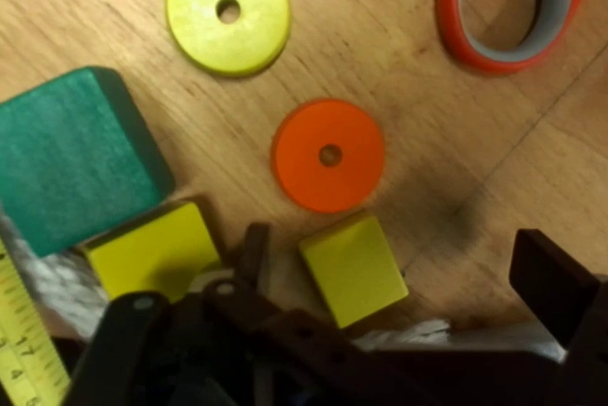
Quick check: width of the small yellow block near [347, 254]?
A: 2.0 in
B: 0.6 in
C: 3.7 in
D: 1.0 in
D
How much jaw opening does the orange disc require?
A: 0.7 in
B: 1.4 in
B
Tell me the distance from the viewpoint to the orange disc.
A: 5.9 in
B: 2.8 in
A
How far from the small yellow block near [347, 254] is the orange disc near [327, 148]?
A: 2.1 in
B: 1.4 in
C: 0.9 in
B
